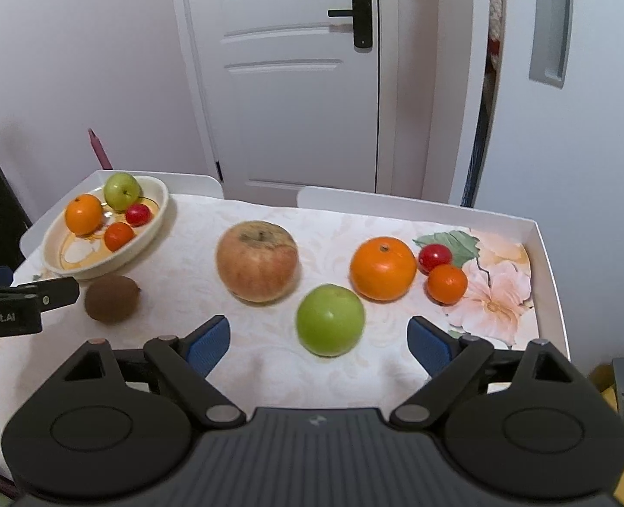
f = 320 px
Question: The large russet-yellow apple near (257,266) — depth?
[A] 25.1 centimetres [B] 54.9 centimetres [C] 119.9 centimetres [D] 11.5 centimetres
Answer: [A]

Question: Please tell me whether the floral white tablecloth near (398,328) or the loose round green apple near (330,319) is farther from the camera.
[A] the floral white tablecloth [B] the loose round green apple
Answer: [A]

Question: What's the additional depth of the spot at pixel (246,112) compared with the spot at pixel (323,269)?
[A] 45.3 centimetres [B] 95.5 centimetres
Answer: [B]

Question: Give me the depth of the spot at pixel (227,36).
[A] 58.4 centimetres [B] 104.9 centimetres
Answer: [B]

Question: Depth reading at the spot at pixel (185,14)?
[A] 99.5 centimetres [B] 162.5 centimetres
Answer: [A]

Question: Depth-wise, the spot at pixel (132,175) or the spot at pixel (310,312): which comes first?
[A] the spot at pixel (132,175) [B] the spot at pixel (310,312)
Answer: [B]

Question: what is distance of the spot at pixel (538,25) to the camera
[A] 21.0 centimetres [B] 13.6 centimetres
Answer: [A]

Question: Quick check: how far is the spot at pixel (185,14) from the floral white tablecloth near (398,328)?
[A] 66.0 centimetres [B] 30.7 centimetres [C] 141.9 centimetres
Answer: [C]

